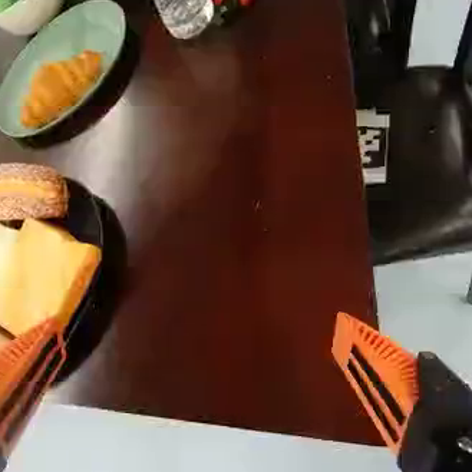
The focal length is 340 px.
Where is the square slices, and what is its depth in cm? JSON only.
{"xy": [43, 276], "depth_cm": 32.7}
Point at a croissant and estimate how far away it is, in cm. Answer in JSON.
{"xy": [65, 88], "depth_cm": 46.1}
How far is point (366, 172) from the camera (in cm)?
56.6
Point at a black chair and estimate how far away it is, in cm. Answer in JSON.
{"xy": [428, 164], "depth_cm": 54.6}
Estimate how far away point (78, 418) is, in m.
1.094
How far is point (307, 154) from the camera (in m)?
0.293
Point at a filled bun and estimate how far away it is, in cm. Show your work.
Pixel: (19, 194)
Endpoints: (18, 162), (18, 220)
Size in the image = 220 - 162 = 58 px
Actual size ≈ 6.2 cm
Depth = focal length × actual size / size in the image = 340 × 6.2 / 58 = 36.3 cm
